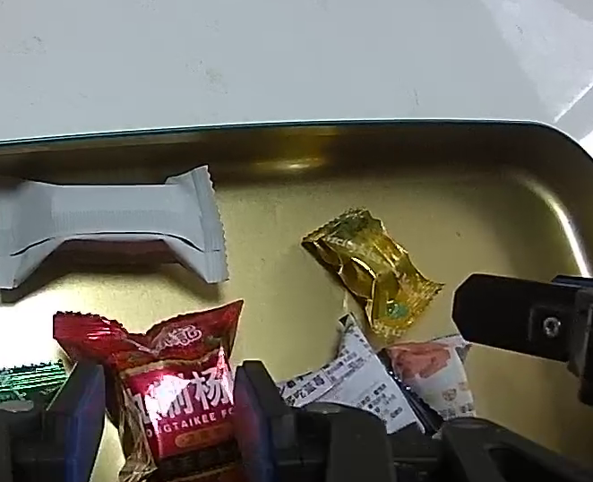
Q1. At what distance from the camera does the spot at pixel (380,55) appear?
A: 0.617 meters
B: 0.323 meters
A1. B

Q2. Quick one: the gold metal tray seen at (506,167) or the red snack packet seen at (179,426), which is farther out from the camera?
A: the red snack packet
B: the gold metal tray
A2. B

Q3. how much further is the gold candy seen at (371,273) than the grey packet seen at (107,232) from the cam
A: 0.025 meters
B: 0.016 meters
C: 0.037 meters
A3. C

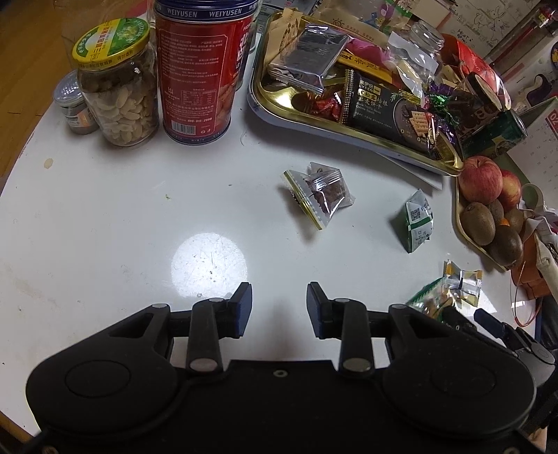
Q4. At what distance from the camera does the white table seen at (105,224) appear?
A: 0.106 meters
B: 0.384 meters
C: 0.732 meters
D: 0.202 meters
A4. D

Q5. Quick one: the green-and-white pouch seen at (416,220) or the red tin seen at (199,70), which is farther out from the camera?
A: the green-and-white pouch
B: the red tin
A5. A

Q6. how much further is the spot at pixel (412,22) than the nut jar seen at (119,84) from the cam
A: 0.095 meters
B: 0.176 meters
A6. B

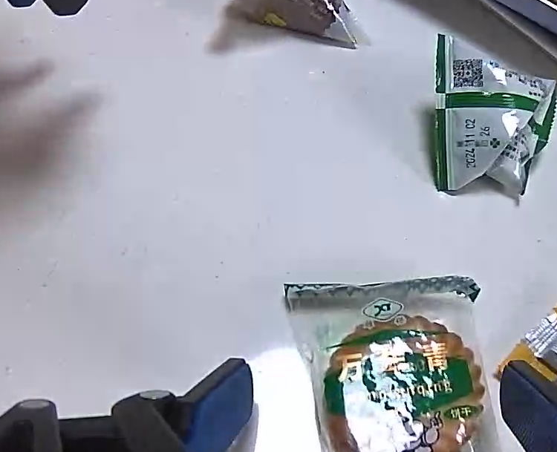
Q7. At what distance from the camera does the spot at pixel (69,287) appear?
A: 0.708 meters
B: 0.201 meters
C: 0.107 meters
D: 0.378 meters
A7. B

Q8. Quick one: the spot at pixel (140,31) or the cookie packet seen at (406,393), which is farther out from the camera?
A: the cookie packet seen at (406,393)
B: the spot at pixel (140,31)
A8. B

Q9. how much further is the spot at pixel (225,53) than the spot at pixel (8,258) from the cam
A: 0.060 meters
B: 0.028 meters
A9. A

